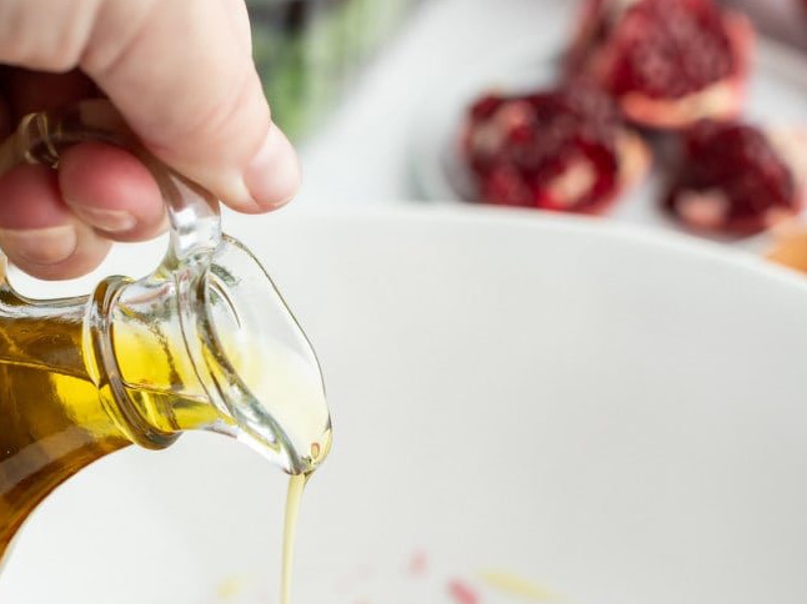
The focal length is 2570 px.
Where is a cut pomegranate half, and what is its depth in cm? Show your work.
Pixel: (551, 149)
Edge pixels: (459, 142), (648, 156)
Apparent size = √((648 − 459)² + (156 − 142)²) = 190 px
True size ≈ 6.2 cm
Distance = focal length × true size ÷ apparent size = 2570 × 6.2 ÷ 190 = 83.9 cm
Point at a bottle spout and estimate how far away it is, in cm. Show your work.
Pixel: (214, 357)
Edge pixels: (106, 285), (331, 438)
Apparent size = √((331 − 106)² + (438 − 285)²) = 272 px
True size ≈ 5.7 cm
Distance = focal length × true size ÷ apparent size = 2570 × 5.7 ÷ 272 = 53.9 cm
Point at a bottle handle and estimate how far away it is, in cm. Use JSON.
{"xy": [45, 147], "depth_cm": 53.8}
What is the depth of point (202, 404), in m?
0.54
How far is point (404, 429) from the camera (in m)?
0.74
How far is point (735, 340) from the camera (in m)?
0.71
